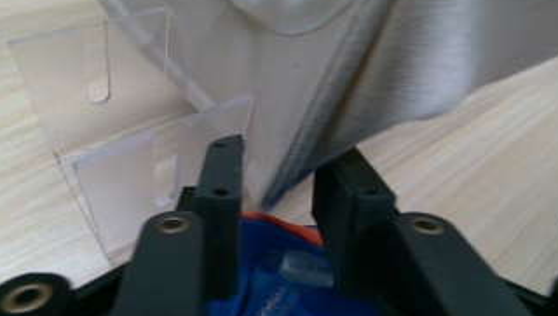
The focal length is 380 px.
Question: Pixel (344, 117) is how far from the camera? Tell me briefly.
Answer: About 9.3 centimetres.

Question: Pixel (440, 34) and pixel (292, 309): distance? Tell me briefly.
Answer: approx 9.7 centimetres

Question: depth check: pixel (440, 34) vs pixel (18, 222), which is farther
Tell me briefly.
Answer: Probably pixel (18, 222).

